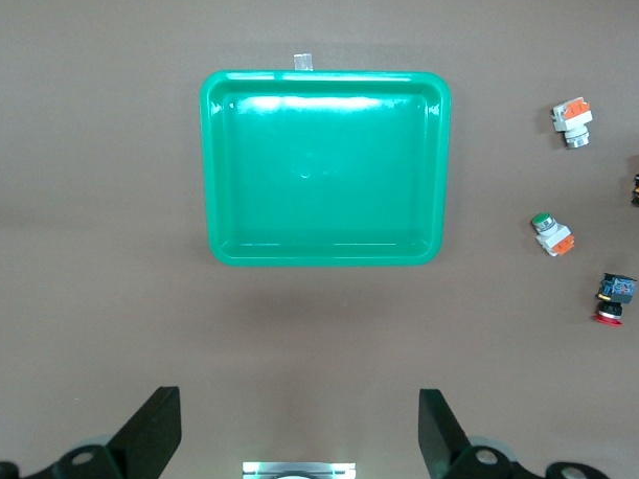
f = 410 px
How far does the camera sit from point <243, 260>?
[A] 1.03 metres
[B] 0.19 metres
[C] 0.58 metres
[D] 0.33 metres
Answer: C
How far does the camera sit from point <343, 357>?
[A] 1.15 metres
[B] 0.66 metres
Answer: B
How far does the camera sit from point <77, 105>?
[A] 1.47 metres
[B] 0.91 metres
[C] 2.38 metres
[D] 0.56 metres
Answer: D
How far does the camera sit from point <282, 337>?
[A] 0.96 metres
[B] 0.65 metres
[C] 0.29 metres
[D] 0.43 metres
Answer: B
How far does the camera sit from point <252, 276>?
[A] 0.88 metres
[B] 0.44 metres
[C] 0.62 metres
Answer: C
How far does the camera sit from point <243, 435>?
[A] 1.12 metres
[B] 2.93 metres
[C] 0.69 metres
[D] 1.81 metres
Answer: C
